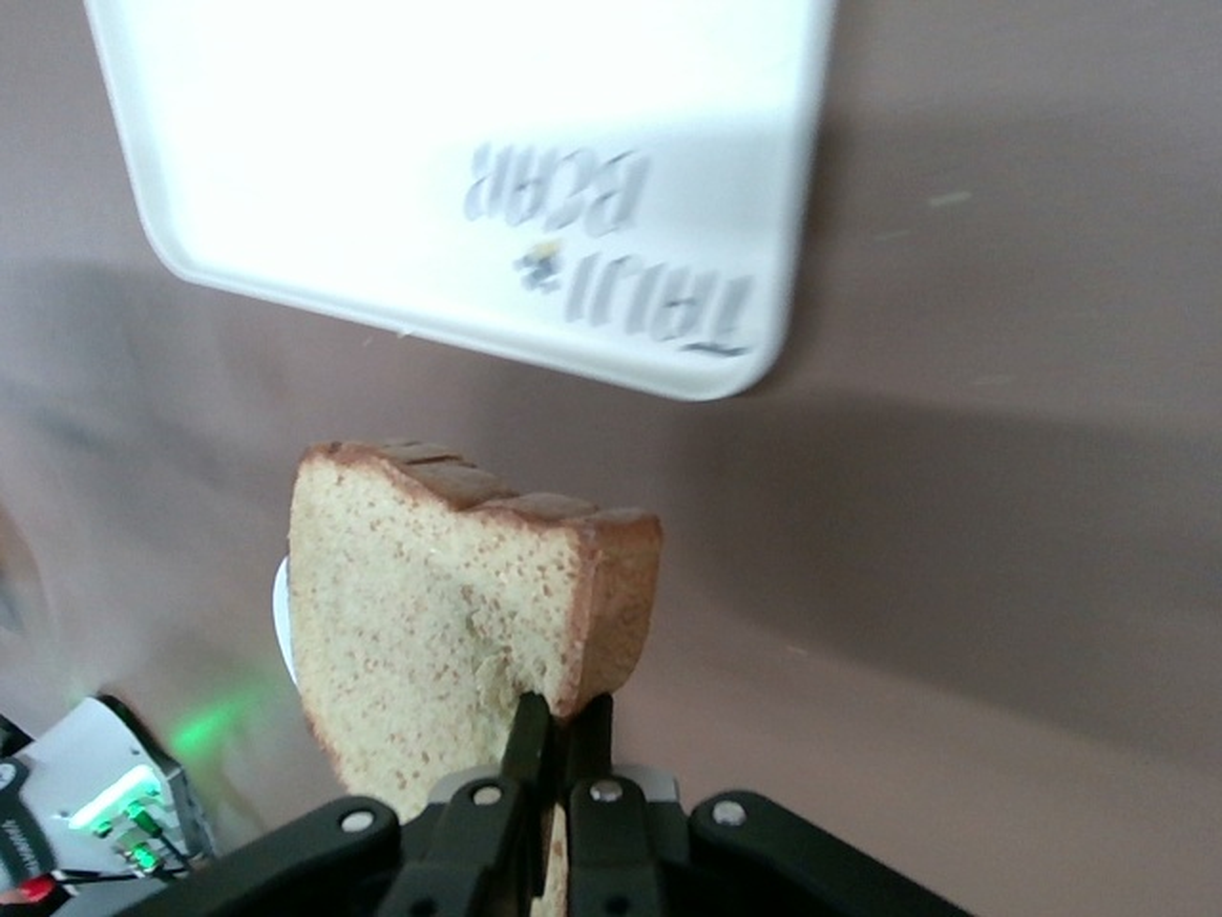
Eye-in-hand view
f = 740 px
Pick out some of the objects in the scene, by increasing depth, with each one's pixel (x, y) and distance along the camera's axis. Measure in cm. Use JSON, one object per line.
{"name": "white plastic tray", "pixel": [610, 191], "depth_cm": 27.9}
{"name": "electronic device", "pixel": [86, 803], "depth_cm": 79.0}

